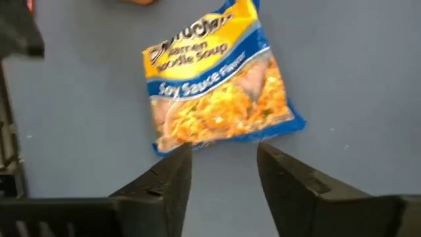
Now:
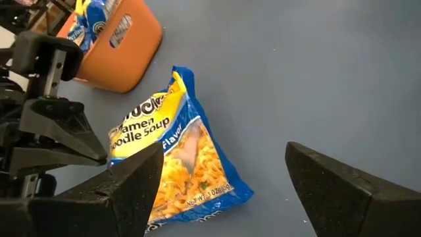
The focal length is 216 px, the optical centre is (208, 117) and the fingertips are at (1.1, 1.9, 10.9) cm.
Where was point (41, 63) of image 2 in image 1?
out of view
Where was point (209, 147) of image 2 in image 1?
[276, 78]
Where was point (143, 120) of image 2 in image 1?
[195, 43]
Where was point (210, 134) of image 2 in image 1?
[278, 66]
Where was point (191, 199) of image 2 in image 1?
[253, 123]
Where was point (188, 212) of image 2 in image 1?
[249, 134]
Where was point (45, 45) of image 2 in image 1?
out of view
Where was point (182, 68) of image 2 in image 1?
out of view
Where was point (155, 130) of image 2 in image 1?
[211, 55]
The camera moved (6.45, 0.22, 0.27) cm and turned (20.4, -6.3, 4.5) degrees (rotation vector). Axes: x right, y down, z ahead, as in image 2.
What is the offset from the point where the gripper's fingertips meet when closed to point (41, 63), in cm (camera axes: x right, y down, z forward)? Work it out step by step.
In image 1: out of view, so can't triangulate
Estimated depth ≈ 19.8 cm
Right of the camera ≈ -15.6 cm
Down from the camera ≈ -5.0 cm
Offset = (right, down, depth) - fingertips = (-15.6, -5.0, 19.8) - (1.1, 1.9, 10.9) = (-16.7, -6.9, 8.9) cm
Would closing now pinch that exact spot? no
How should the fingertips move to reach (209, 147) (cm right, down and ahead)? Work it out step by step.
In image 1: (276, 78)
Lens distortion: small
Corrected for the turn = (276, 78) rotated by (-20.4, 6.3, -4.5) degrees = (303, 149)
Disparity in x = 303 - 209 = 94 px
Pixels from centre = 303 - 208 = 95 px
Depth = (focal length · move right - pixels from centre · move ahead) / disparity = (216 · 6.45 - 95 · 0.27) / 94 = (1393.2 - 25.65) / 94 = 1367.55 / 94 = 14.5 cm
Right of the camera = (x - centre x) · depth / focal length = (209 - 208) · 14.5 / 216 = 0.1 cm
Down from the camera = (y - centre y) · depth / focal length = (147 - 117) · 14.5 / 216 = 2.0 cm
Offset = (right, down, depth) - fingertips = (0.1, 2.0, 14.5) - (1.1, 1.9, 10.9) = (-1.0, 0.1, 3.6) cm
Would closing now pinch that exact spot? no
